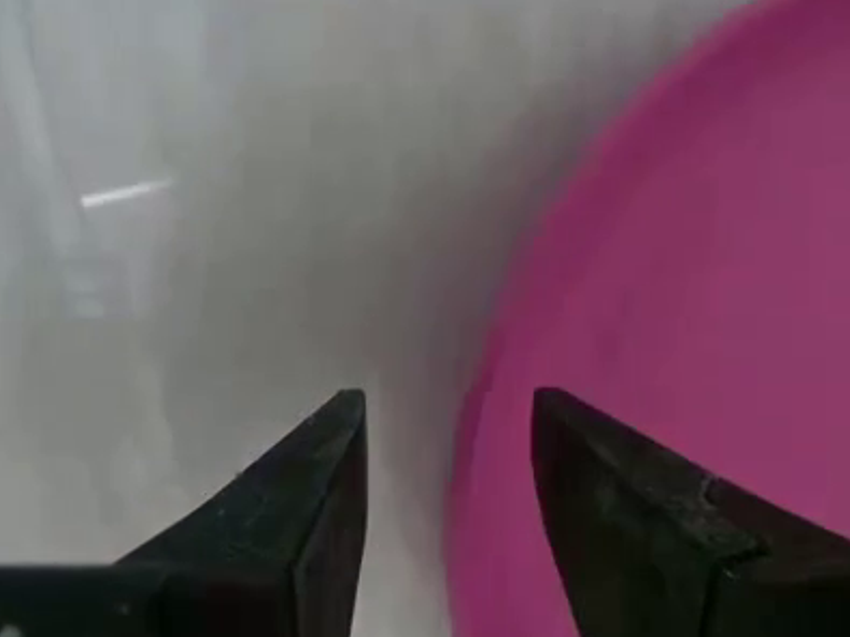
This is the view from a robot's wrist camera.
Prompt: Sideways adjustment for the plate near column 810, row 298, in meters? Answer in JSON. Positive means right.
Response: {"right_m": 0.084}

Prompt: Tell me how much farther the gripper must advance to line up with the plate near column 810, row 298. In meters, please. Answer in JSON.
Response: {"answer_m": 0.048}

